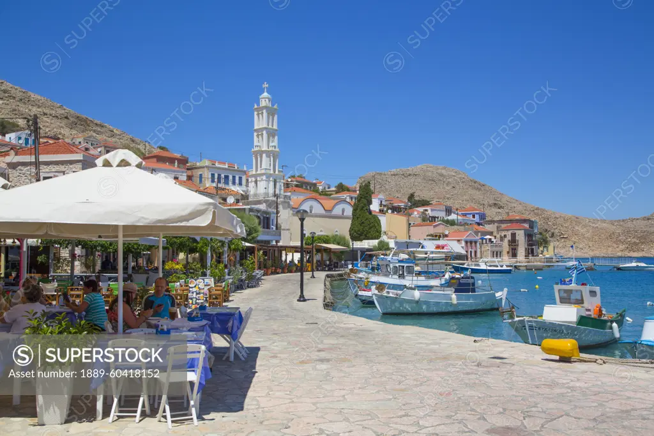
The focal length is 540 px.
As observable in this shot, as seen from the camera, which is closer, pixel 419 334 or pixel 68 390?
pixel 68 390

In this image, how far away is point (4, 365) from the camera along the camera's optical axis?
5.35 metres

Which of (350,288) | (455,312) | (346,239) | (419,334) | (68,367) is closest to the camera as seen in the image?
(68,367)

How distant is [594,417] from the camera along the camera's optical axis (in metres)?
5.40

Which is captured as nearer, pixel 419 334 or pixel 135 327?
pixel 135 327

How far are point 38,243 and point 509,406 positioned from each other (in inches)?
736

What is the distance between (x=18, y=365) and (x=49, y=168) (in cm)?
3211

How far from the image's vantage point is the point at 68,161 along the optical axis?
110ft

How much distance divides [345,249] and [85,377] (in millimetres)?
47213

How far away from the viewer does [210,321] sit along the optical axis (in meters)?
7.56

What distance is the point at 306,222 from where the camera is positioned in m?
67.8

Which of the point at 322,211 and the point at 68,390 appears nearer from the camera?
the point at 68,390

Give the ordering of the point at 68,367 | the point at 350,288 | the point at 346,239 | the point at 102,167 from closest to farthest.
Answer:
1. the point at 68,367
2. the point at 102,167
3. the point at 350,288
4. the point at 346,239

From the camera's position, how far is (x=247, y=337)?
10.5 m

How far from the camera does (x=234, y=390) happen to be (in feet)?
21.3

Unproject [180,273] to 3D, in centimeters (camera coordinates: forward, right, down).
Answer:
(2269, -616, 232)

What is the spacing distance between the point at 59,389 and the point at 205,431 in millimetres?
1411

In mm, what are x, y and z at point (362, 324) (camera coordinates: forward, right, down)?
(12930, 849, 2548)

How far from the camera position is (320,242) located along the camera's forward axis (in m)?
58.9

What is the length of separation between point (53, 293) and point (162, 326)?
33.8 feet

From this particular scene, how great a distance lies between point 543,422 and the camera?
5230 millimetres

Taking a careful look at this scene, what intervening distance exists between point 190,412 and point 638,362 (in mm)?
7045

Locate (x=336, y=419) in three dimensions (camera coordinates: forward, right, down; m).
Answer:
(5.33, 0.09, 1.98)
